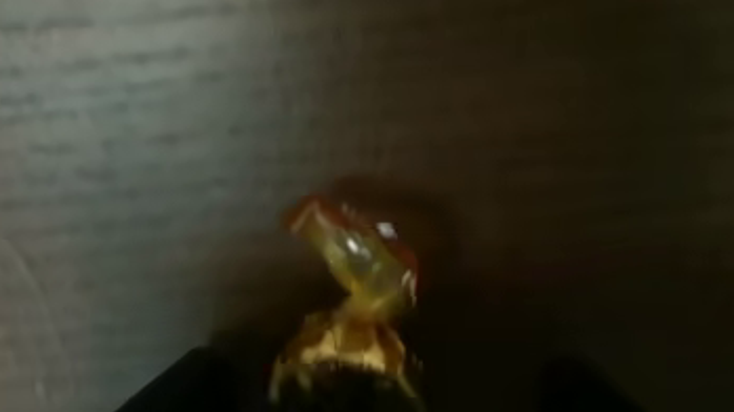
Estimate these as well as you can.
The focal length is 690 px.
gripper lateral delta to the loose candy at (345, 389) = left: 0.2 inches
